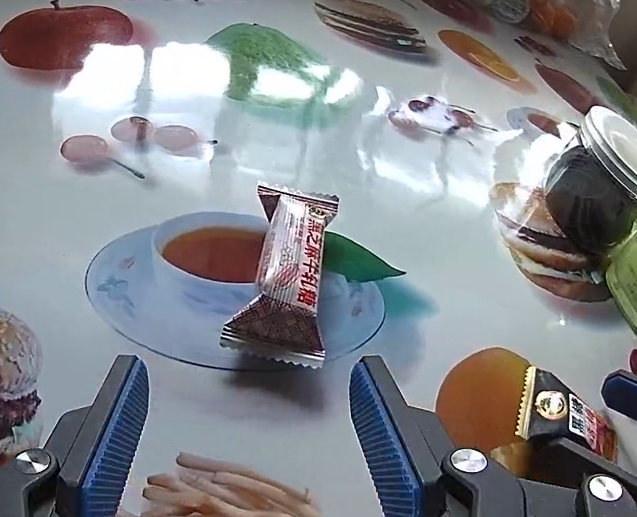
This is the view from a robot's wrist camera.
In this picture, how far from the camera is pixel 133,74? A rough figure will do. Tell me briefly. The range from the camera to pixel 133,74 is 227 millimetres.
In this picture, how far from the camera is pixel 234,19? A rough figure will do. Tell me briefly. The range from the camera to pixel 234,19 is 290 millimetres.
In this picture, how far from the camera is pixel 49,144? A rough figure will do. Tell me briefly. The range from the camera to pixel 49,144 is 184 millimetres.
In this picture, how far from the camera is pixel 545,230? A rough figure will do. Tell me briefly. The range from the camera to pixel 545,230 is 257 millimetres.
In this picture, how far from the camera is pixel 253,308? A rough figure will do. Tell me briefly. The range from the camera to pixel 253,308 is 154 millimetres.
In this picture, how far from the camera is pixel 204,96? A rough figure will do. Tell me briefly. The range from the camera to pixel 204,96 is 232 millimetres.
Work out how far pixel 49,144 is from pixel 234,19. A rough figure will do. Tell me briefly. The distance from pixel 49,144 to pixel 234,19 is 164 millimetres.
